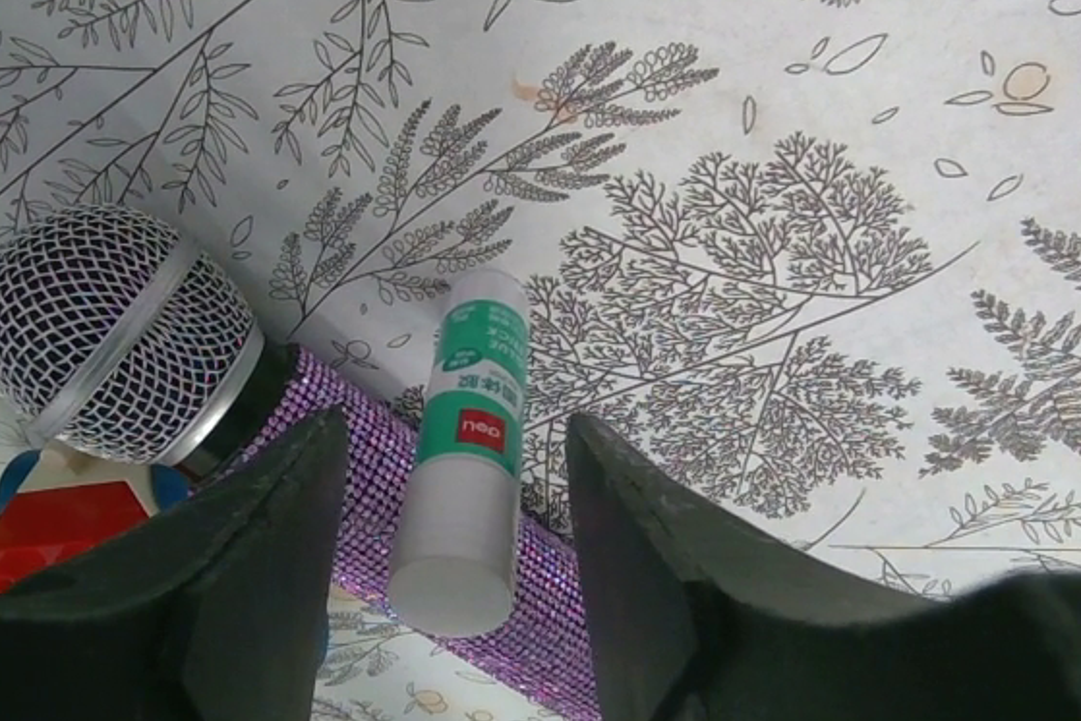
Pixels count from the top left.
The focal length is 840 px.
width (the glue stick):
1.7 cm.
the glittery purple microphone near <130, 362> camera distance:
15.4 cm.
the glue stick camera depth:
12.4 cm.
